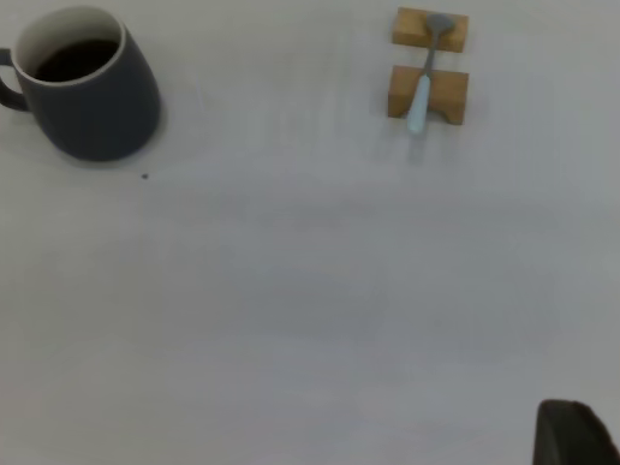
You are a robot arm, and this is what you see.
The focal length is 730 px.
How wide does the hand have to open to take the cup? about 9.0 cm
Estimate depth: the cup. about 51.3 cm
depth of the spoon about 56.0 cm
